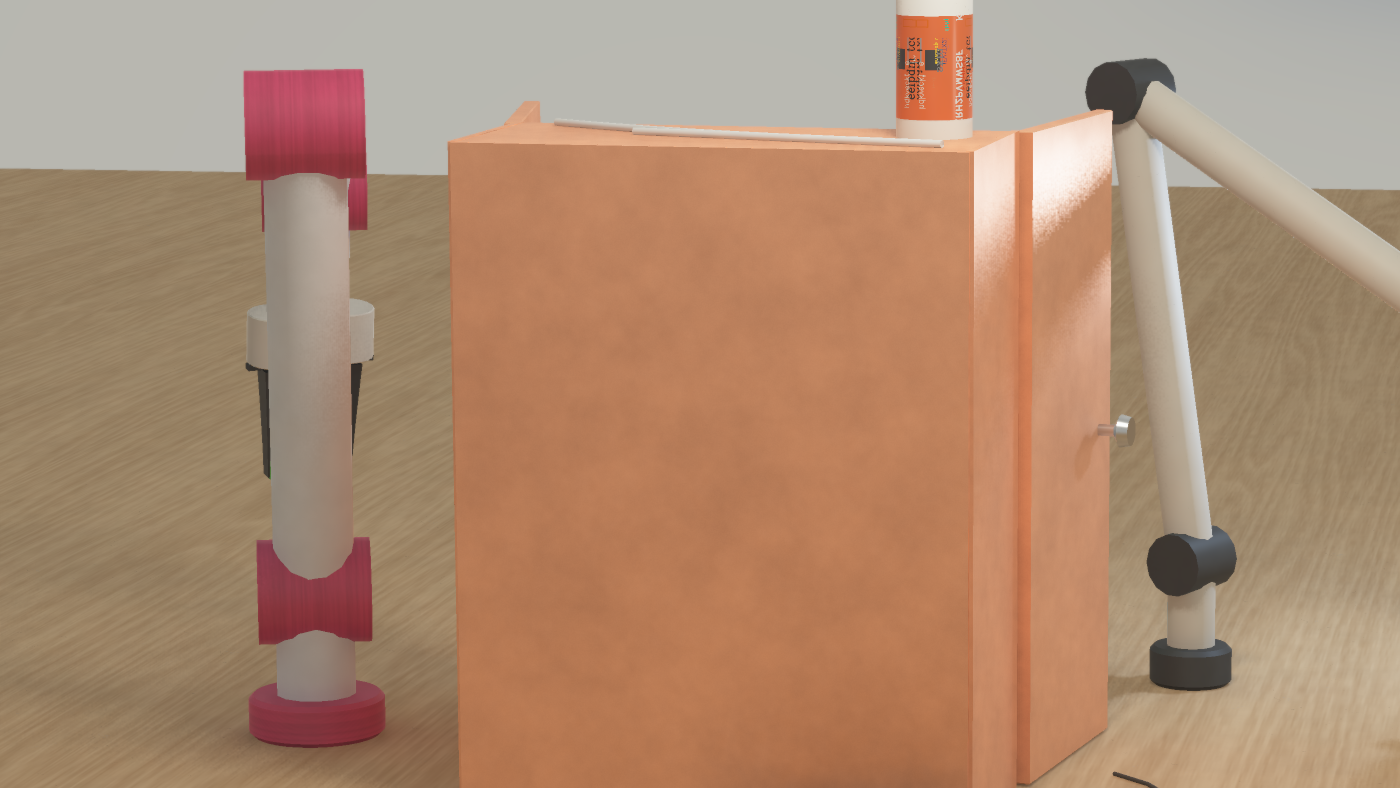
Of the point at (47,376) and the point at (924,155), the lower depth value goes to the point at (924,155).
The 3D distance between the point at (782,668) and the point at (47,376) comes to 2.52 m.
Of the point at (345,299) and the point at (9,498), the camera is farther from the point at (9,498).
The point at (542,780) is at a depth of 3.14 m.
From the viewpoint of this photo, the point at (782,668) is 3.07 m away.
